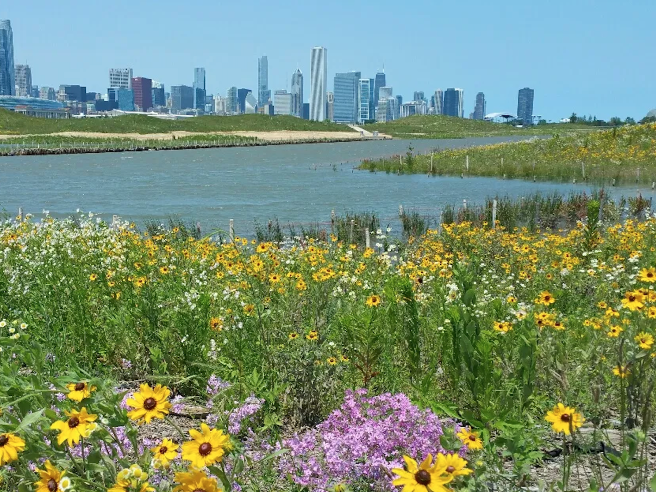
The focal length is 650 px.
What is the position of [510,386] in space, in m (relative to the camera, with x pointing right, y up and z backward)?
(0.86, -0.67, -3.21)

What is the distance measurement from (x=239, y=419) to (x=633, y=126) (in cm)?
3815

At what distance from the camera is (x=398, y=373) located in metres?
3.95

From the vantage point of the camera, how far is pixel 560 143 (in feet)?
119

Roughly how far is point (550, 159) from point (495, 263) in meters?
27.8

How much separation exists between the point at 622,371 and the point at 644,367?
0.55m

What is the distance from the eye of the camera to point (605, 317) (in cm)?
433

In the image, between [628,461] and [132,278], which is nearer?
[628,461]

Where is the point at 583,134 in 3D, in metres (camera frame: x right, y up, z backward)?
(15.16, 6.64, -41.08)

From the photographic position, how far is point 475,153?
40463 millimetres

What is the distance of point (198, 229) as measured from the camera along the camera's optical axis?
1195 centimetres

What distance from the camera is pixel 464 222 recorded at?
9.92 meters

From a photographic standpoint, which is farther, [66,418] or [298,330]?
[298,330]

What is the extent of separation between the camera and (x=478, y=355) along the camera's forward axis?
3.46 m

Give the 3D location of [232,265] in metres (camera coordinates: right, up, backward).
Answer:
(-0.83, -0.17, -5.60)

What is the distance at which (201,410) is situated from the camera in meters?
3.54

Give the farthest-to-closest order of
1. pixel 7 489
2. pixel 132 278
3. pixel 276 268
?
1. pixel 276 268
2. pixel 132 278
3. pixel 7 489

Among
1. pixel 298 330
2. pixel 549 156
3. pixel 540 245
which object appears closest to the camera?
pixel 298 330

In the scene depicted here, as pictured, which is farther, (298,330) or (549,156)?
(549,156)

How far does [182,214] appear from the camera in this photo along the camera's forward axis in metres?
20.0

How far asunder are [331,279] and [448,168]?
29.9 m

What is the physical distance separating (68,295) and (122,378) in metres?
0.96

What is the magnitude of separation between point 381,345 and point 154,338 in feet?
4.75
